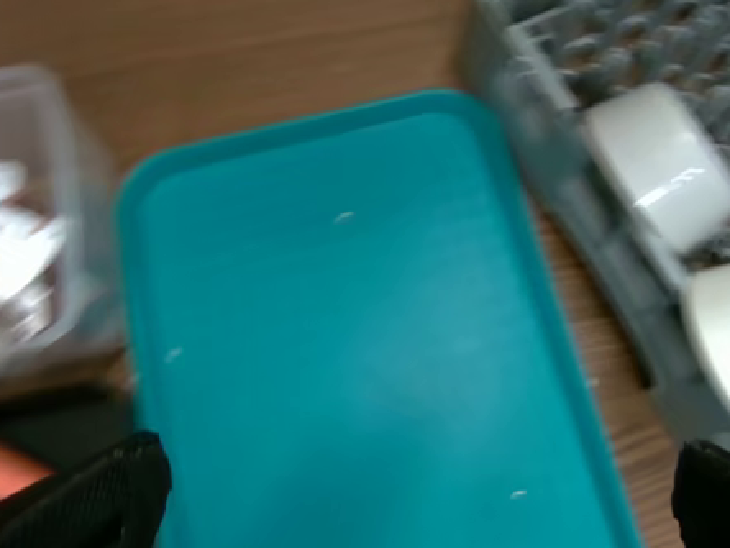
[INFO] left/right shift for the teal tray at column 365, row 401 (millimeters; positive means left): 41
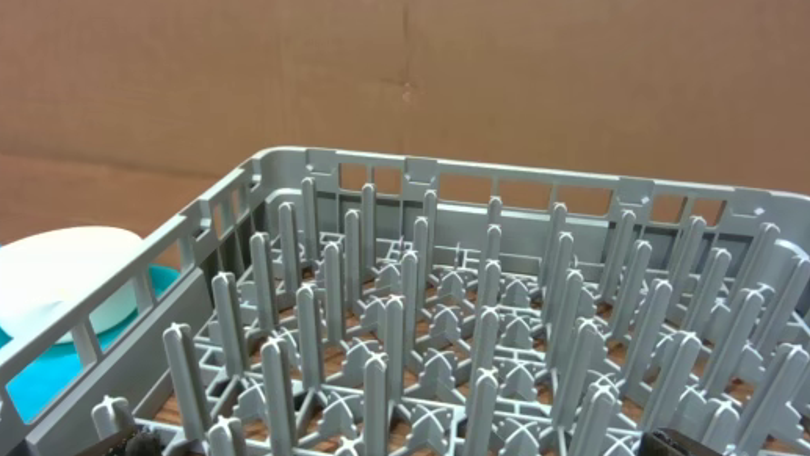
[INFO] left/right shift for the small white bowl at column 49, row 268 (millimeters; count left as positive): 282
